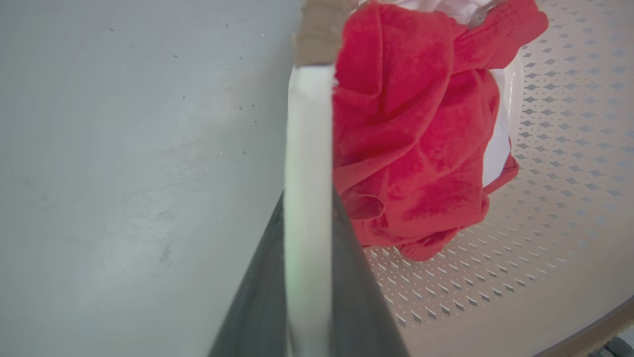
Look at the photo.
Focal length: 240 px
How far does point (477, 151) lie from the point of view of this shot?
Somewhere near 19.9 centimetres.
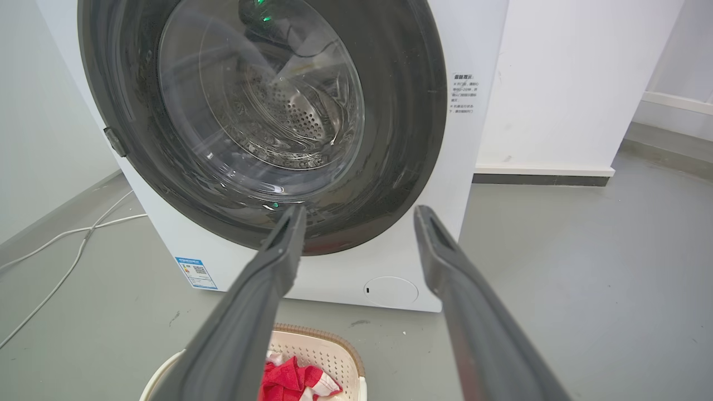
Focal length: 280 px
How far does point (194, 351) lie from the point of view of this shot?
Somewhere near 6.2 centimetres.
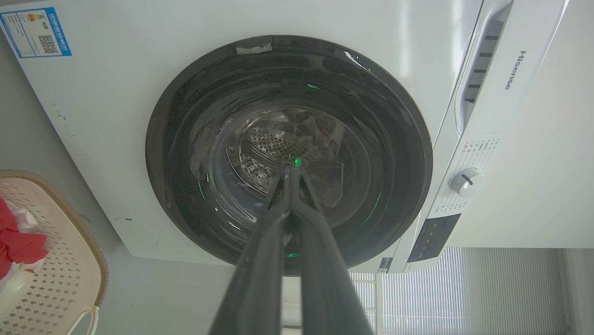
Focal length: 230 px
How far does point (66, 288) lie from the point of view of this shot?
Somewhere near 41.0 centimetres.
